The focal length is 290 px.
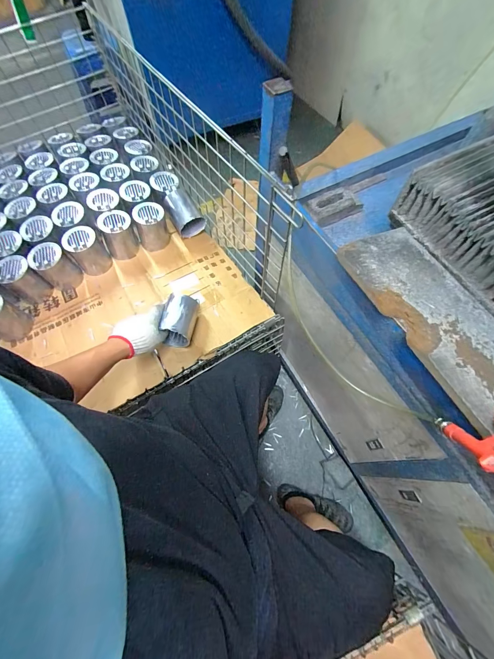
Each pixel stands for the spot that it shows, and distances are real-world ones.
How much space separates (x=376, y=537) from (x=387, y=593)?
571 millimetres

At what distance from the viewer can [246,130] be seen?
1.832m

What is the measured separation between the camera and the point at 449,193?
0.491 metres

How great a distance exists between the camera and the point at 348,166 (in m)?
0.784

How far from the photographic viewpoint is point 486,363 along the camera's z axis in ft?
1.449

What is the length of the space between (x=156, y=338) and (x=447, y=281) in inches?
23.80

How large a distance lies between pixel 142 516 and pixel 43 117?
1.299 metres

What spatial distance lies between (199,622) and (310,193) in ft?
2.646

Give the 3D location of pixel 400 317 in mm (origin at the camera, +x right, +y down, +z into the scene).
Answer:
(250, -20, 473)

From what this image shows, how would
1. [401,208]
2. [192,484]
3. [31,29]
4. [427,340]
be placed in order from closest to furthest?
[192,484], [427,340], [401,208], [31,29]

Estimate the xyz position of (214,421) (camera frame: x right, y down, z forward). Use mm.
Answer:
(-66, 187, 592)

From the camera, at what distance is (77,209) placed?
82.5 cm

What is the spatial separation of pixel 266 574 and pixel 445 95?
1.904 m

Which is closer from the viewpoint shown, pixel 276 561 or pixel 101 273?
pixel 276 561

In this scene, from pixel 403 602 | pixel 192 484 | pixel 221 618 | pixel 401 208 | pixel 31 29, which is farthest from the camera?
pixel 31 29

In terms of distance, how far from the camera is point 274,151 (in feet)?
1.937

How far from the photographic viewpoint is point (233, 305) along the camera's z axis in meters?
0.841

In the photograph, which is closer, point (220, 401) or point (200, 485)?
point (200, 485)

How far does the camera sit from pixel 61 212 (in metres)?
0.818

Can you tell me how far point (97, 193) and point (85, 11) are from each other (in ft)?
1.726

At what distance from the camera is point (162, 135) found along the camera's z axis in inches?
34.08

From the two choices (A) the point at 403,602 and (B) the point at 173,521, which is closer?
(B) the point at 173,521

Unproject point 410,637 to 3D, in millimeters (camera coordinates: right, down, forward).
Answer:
(359, 677, 640)
